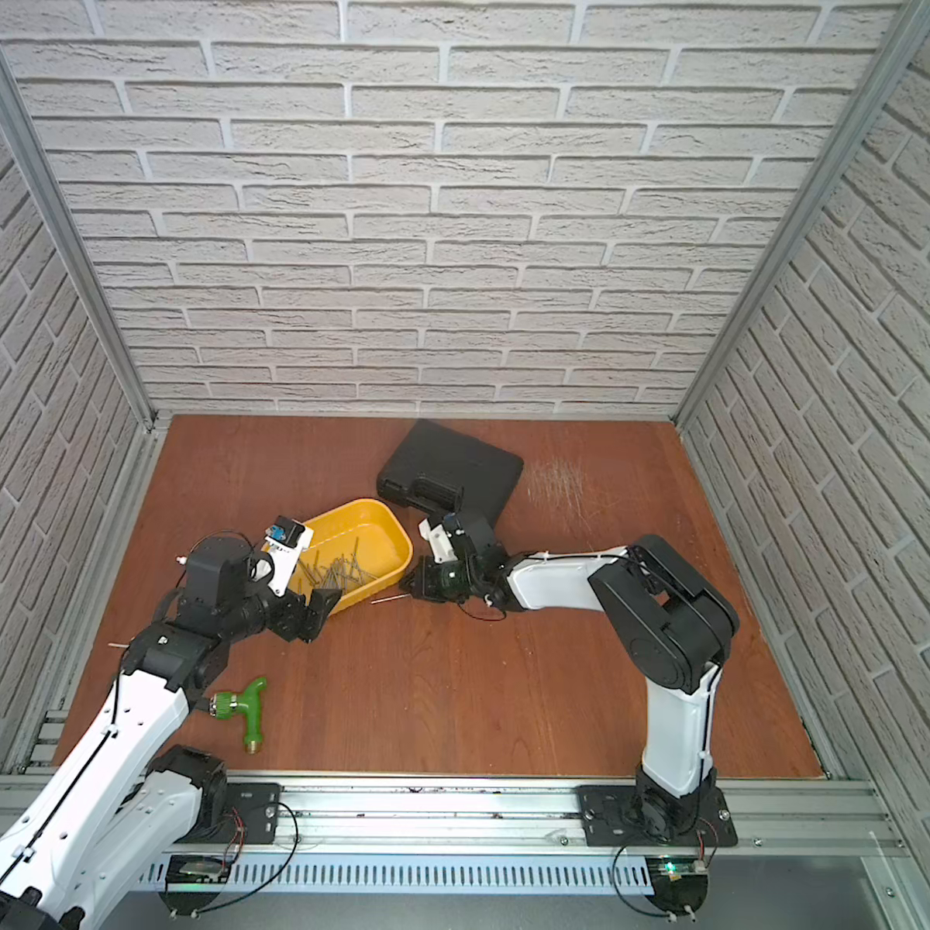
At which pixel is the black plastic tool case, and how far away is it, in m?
(438, 470), 1.086 m
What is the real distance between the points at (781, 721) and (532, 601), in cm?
48.0
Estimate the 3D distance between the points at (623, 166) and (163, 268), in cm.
78.2
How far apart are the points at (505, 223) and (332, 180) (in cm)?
29.2
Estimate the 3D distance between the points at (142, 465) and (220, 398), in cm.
21.6
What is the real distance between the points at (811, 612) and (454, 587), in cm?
57.4
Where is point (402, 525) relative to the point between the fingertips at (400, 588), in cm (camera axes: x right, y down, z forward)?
0.4, -10.8, 0.6
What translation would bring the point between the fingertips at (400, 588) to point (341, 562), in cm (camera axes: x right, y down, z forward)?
-10.4, -4.1, 2.5
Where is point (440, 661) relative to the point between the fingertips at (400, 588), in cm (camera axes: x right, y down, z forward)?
6.3, 10.3, -6.9
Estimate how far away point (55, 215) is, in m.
0.895
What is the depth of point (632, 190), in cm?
89.6
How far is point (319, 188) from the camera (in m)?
0.890
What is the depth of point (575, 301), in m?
1.052
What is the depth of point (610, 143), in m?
0.838
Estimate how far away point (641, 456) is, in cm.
117.3
